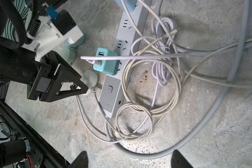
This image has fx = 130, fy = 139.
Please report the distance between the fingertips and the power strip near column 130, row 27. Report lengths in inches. Roughly 9.1 in.
